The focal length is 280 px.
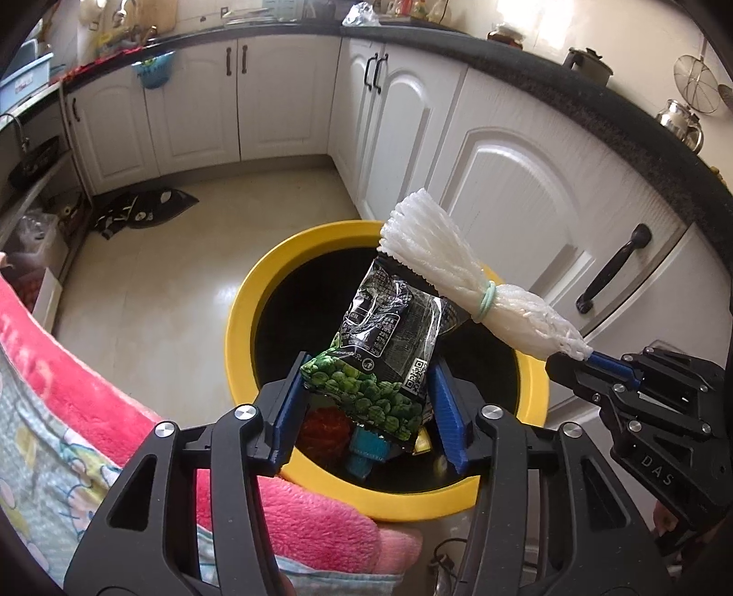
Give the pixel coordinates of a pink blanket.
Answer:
[82,399]

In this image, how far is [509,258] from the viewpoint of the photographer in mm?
357

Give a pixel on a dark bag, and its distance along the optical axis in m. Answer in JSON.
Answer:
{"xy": [142, 211], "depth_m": 0.931}

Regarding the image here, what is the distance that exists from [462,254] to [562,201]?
8.81 inches

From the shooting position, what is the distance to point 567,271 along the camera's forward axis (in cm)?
26.7

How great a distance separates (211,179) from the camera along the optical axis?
1.12 meters

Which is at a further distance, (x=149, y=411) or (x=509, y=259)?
(x=509, y=259)

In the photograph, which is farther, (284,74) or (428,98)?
(284,74)

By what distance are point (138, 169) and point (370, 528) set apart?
1477mm

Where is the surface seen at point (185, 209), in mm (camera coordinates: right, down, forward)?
(-780, -357, 1003)

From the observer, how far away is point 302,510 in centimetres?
9.9

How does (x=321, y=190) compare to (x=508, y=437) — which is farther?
(x=321, y=190)

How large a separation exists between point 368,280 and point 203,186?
4.411ft

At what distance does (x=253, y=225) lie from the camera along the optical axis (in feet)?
3.29

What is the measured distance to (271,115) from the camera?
0.98m

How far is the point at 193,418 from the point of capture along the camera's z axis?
0.56 metres

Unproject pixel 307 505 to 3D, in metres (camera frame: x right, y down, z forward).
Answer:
(-0.027, 0.100, 0.102)

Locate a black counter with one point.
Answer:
(573, 96)

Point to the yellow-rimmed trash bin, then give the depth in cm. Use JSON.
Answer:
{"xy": [237, 330], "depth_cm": 17.6}

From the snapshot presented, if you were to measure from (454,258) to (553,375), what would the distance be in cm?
8.9

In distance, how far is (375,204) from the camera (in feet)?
2.64
